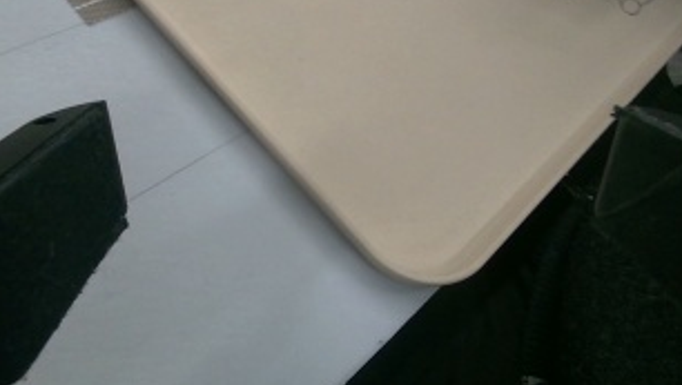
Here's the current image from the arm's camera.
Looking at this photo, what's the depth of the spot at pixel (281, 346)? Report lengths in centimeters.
18.0
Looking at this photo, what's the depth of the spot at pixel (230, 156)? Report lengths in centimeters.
21.0
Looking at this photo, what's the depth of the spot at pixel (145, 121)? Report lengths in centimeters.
20.7
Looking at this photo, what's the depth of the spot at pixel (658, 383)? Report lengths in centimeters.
21.9
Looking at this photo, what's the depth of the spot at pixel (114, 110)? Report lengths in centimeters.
20.6
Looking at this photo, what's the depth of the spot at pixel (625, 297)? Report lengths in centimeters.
24.3
